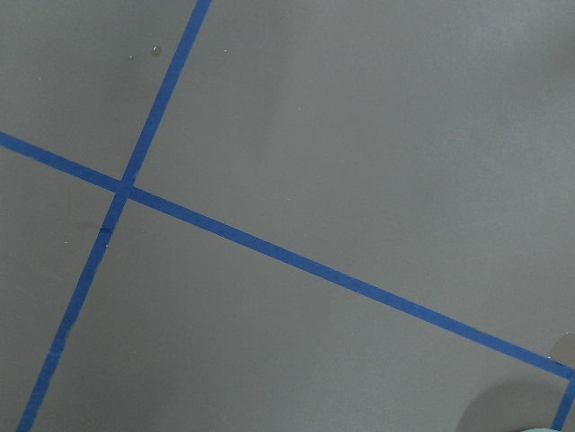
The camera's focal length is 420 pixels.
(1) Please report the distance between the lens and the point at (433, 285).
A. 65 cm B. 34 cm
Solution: B.
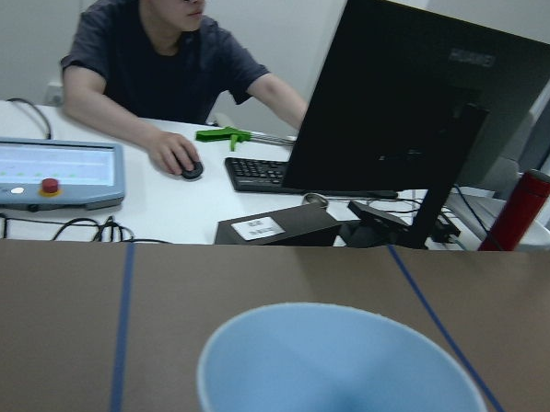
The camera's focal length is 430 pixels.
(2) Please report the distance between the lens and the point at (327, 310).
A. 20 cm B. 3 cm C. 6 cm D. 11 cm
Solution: A.
